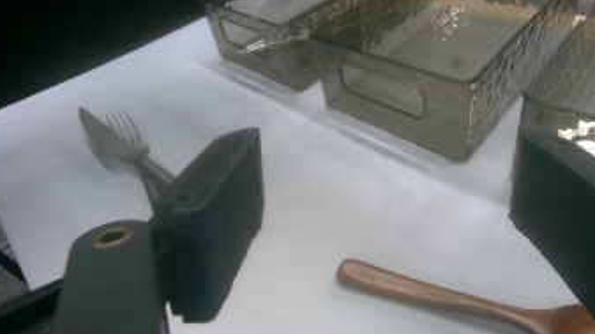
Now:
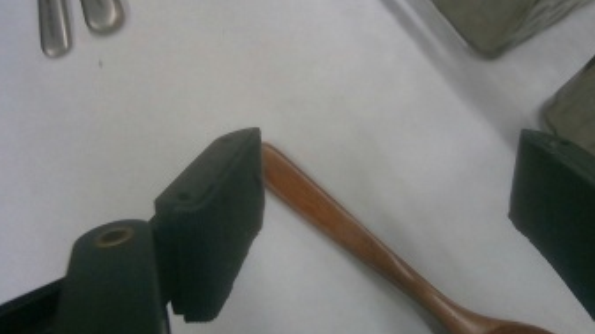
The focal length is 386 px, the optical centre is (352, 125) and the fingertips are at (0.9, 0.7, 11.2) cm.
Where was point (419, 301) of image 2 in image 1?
[495, 318]
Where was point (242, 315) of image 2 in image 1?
out of view
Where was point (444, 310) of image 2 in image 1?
[511, 318]
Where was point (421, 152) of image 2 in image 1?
[449, 230]
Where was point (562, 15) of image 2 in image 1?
[493, 121]
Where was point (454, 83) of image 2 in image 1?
[450, 183]
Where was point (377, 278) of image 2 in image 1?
[457, 315]
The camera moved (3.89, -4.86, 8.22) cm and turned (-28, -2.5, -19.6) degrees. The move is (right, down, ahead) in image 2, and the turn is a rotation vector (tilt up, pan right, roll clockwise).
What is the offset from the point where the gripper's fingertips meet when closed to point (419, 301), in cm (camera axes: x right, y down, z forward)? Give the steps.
Match in image 1: (495, 318)
Lens distortion: small
Corrected for the turn = (495, 318) rotated by (28, 2.5, 19.6) degrees = (460, 154)
Disparity in y = 154 − 301 = -147 px
Pixels from centre = 154 − 125 = 29 px
Depth = (focal length × move down − pixels from centre × move ahead) / disparity = (386 × (-4.86) − 29 × 8.22) / (-147) = (-1875.96 − 238.38) / (-147) = -2114.34 / (-147) = 14.4 cm
Right of the camera = (x − centre x) × depth / focal length = (419 − 352) × 14.4 / 386 = 2.5 cm
Down from the camera = (y − centre y) × depth / focal length = (301 − 125) × 14.4 / 386 = 6.6 cm
From the fingertips = (right, down, depth) − fingertips = (2.5, 6.6, 14.4) − (0.9, 0.7, 11.2) = (1.6, 5.9, 3.2) cm
Between the fingers? no
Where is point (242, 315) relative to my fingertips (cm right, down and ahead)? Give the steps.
Match in image 1: out of view, so can't triangulate
Depth ≈ 15.0 cm
Right of the camera = (x − centre x) × depth / focal length = (242 − 352) × 15.0 / 386 = -4.3 cm
Down from the camera = (y − centre y) × depth / focal length = (315 − 125) × 15.0 / 386 = 7.4 cm
From the fingertips = (right, down, depth) − fingertips = (-4.3, 7.4, 15.0) − (0.9, 0.7, 11.2) = (-5.2, 6.7, 3.8) cm
Between the fingers? no
